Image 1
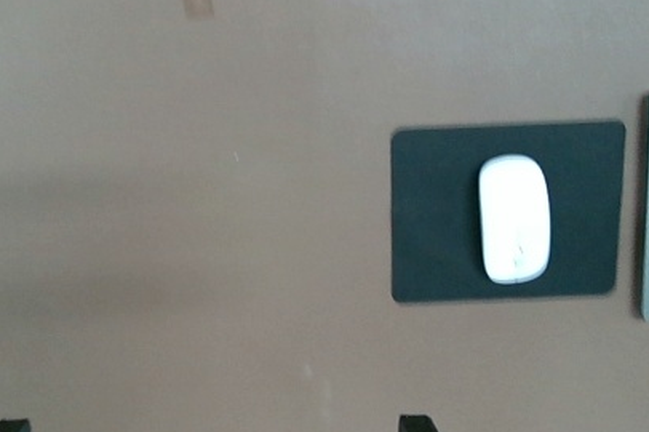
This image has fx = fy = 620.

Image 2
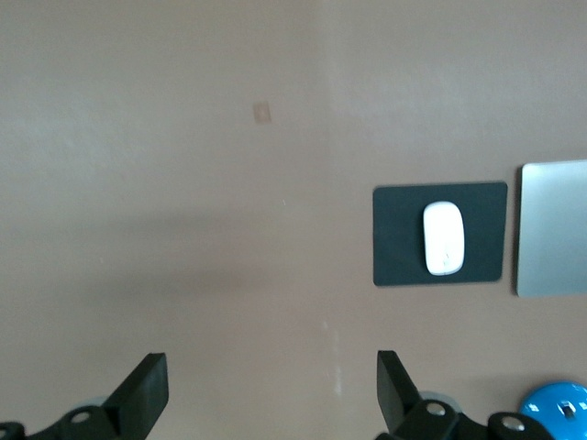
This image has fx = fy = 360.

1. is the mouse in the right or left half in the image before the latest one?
right
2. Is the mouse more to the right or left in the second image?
right
